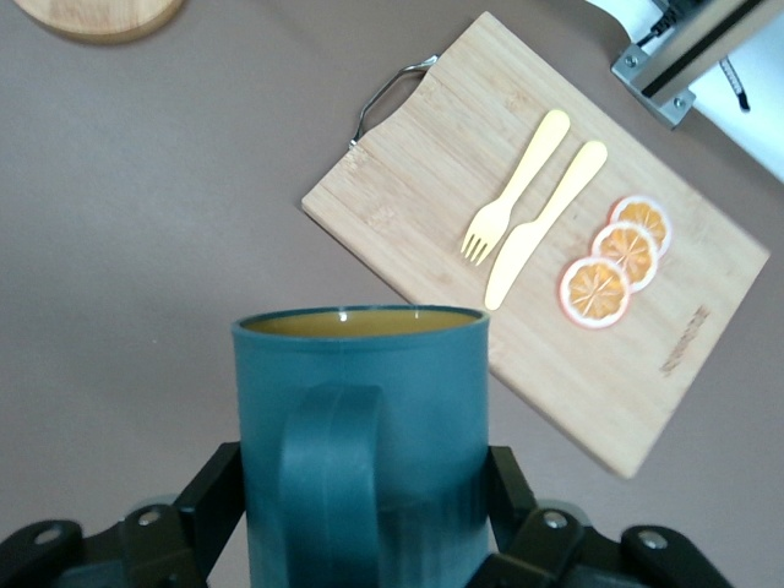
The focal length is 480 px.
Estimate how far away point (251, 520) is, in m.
0.127
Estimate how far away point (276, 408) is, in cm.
11.2
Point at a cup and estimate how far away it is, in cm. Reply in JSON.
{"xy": [363, 398], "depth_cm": 10.5}
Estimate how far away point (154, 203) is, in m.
0.352
